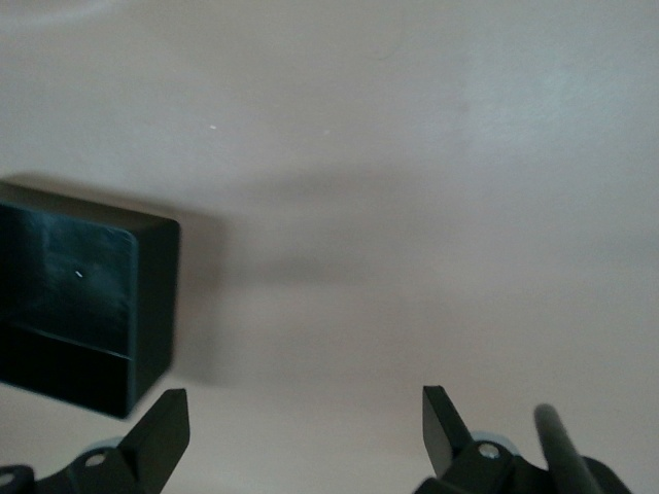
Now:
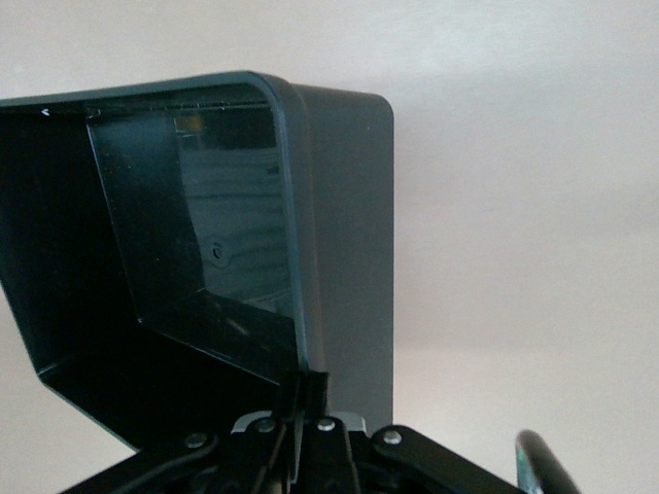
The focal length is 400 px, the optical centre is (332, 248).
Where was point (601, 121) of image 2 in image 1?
out of view
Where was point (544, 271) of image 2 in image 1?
out of view
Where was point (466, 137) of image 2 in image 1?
out of view
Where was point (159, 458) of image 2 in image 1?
on the gripper
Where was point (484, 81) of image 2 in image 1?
out of view
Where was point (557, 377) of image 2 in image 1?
out of view
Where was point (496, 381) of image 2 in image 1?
out of view
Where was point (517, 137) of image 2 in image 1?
out of view
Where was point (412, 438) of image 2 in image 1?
on the gripper
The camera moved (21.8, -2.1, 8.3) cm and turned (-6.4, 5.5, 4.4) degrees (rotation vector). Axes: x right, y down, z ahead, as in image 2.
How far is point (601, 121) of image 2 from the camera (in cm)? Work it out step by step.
Match in image 1: out of view, so can't triangulate
Estimated depth ≈ 31.4 cm
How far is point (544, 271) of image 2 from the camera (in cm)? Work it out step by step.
Match in image 1: out of view, so can't triangulate
Estimated depth ≈ 36.3 cm
